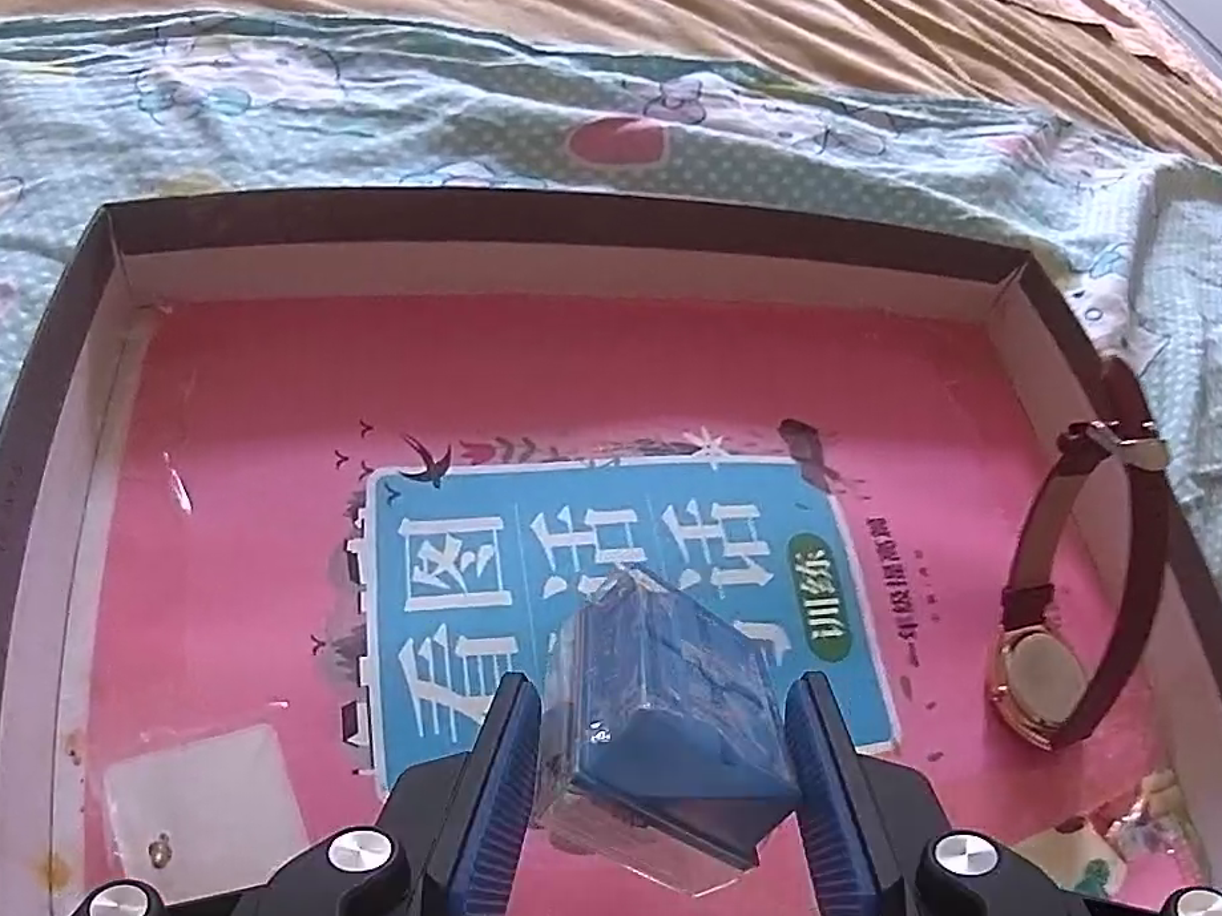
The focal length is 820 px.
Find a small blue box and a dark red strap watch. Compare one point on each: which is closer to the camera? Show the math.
Small blue box: pixel (668, 734), depth ≈ 9.9 cm
Dark red strap watch: pixel (1073, 588), depth ≈ 22.8 cm
Comparison: 9.9 < 22.8
Closer to the camera: small blue box
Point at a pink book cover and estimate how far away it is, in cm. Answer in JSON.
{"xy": [555, 375], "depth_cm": 22.3}
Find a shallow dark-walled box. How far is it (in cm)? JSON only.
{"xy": [36, 402], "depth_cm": 14.6}
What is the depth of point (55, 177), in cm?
22.2
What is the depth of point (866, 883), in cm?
7.4
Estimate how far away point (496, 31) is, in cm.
33.3
